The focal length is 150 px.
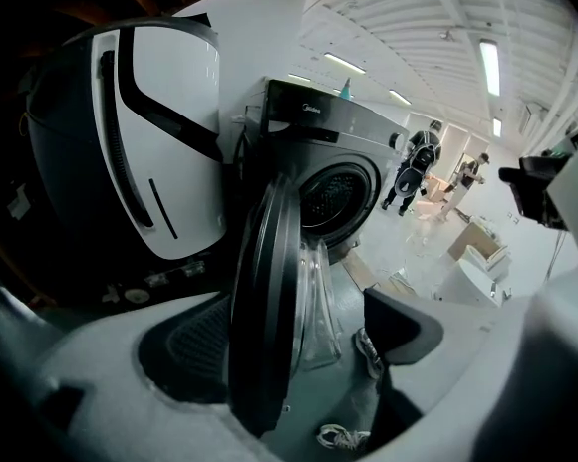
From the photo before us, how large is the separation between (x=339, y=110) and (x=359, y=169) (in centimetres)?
23.7

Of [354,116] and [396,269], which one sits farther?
[396,269]

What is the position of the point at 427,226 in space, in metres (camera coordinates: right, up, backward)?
(2.570, 0.036, -2.178)

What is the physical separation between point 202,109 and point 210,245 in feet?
1.780

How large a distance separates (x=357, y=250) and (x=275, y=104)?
1542mm

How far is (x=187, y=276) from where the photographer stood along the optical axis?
68.8 centimetres

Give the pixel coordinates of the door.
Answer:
(266,307)

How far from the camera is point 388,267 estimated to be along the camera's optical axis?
137.4cm

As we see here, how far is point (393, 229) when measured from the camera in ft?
6.271

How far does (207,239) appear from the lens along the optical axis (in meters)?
0.628

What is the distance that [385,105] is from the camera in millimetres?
4096

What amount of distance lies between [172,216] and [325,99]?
1.915ft

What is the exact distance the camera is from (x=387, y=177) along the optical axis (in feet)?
1.826

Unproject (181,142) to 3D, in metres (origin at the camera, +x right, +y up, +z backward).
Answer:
(-0.313, 0.245, -0.344)

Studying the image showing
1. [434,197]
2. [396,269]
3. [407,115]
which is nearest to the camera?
[396,269]

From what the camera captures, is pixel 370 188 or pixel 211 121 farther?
pixel 370 188

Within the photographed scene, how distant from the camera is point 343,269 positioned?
96.2 centimetres

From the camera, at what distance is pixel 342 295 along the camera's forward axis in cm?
83.3
